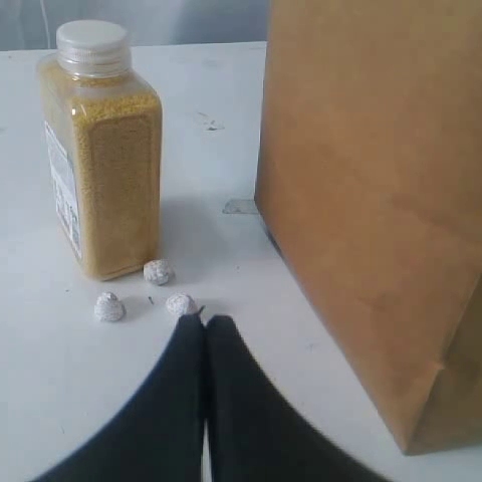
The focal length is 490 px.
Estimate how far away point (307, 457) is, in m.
0.064
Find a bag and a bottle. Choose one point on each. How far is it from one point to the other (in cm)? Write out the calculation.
Bag: at (389, 198), depth: about 21.2 cm
Bottle: at (101, 109), depth: about 26.5 cm
Difference across the image: about 14.2 cm
Depth difference = 26.5 - 21.2 = 5.3 cm
Straight-line distance = sqrt(difference across the image^2 + depth difference^2) = sqrt(14.2^2 + 5.3^2) = 15.2 cm
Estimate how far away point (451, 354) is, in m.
0.205
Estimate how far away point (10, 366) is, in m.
0.276
